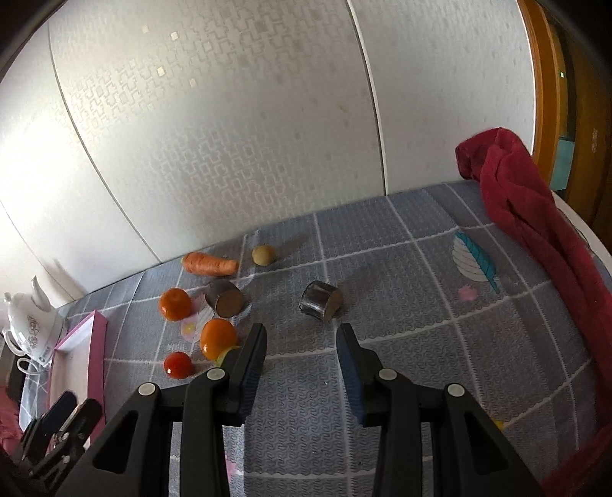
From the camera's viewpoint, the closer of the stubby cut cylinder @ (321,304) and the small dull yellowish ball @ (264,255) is the stubby cut cylinder.
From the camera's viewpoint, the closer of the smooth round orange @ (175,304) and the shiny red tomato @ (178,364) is the shiny red tomato.
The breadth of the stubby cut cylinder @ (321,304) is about 4 centimeters.
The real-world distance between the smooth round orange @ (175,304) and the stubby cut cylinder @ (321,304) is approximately 17 centimeters.
